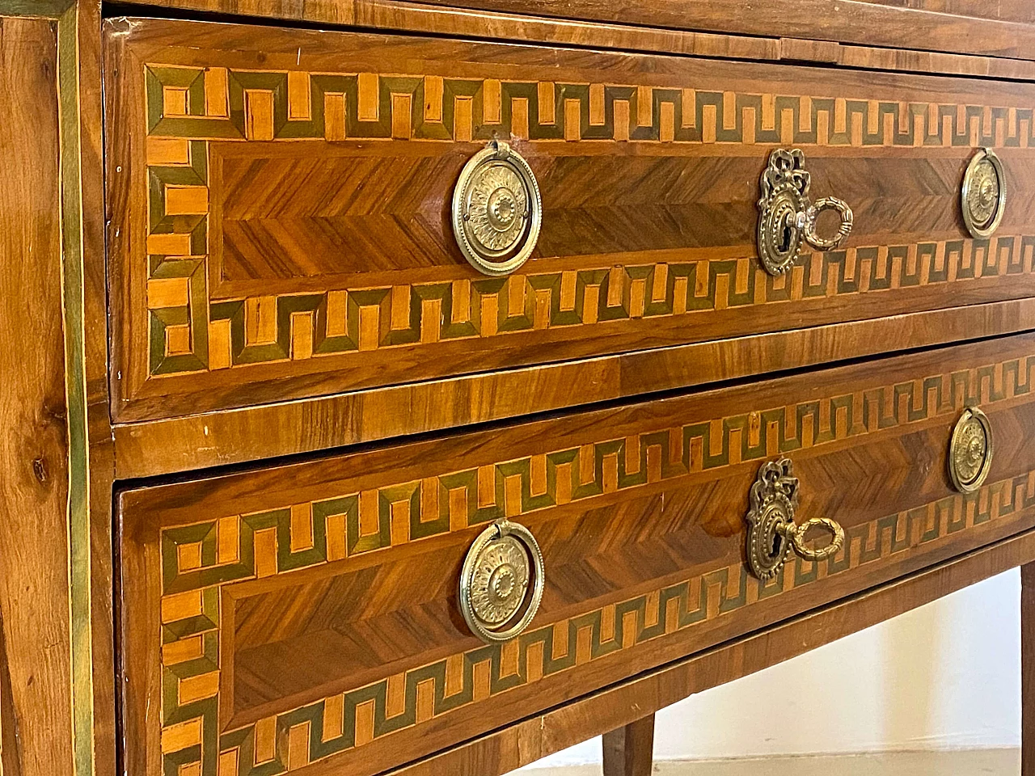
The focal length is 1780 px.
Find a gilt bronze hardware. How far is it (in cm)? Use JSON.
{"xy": [497, 210], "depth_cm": 90.6}
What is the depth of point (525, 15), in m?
0.911
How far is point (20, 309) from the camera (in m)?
0.789
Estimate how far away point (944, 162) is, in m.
1.139
